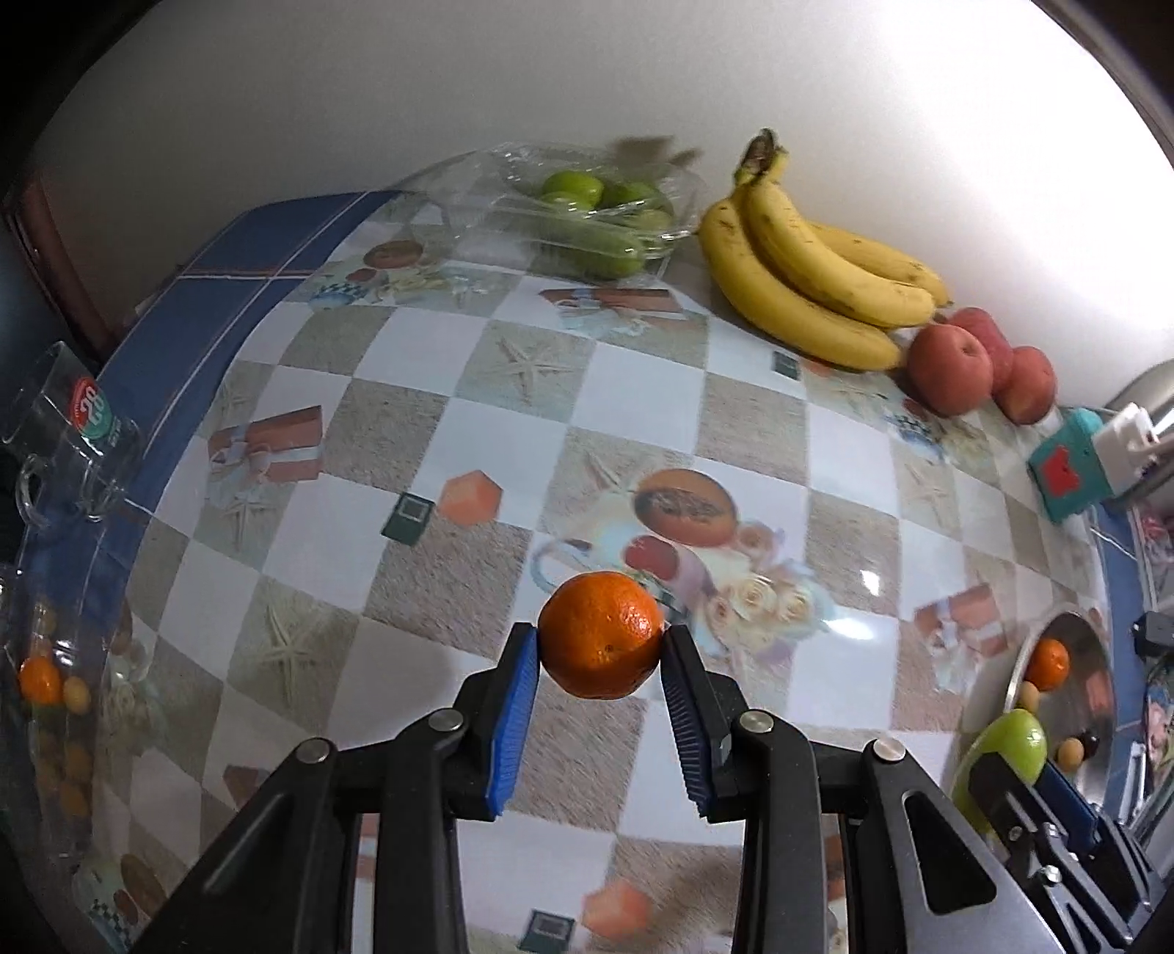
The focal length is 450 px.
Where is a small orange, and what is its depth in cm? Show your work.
Pixel: (601, 627)
Opposite edges: (556, 682), (643, 589)
Size in pixels = sqrt((643 - 556)^2 + (682 - 589)^2) = 127 px
True size ≈ 3.5 cm
Distance = focal length * true size / size in pixels = 450 * 3.5 / 127 = 12.4 cm
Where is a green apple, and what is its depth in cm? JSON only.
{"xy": [569, 180], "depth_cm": 29.1}
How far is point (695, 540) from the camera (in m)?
0.21
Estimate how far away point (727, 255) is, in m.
0.25
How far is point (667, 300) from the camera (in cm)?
28.2
